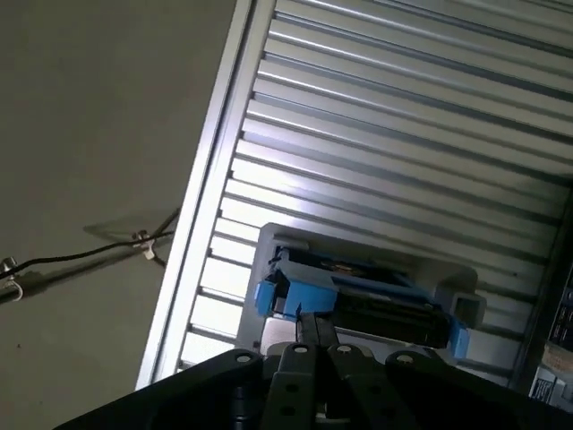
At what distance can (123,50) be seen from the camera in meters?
1.102

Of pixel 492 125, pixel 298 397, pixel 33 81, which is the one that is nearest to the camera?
pixel 298 397

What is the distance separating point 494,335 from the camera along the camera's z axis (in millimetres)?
348

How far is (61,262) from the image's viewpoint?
45.78 inches

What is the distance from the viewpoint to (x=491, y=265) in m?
0.346

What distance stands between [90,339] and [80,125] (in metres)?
0.698

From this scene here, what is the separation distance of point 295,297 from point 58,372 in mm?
1339

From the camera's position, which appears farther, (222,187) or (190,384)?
(222,187)

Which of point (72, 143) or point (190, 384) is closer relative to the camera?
point (190, 384)

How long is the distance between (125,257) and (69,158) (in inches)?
14.26

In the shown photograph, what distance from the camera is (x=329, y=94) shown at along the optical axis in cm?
34.2

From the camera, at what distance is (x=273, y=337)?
1.086 feet

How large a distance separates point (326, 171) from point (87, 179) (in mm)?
1031

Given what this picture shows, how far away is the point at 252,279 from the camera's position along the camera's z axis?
0.344 m

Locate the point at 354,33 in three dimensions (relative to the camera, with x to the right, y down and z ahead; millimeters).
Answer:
(66, -179, 338)

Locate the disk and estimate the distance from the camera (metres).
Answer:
(376, 302), 0.198 metres

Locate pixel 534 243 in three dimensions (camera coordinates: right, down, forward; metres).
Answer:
(0.245, 0.023, 0.345)

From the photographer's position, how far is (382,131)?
341 millimetres
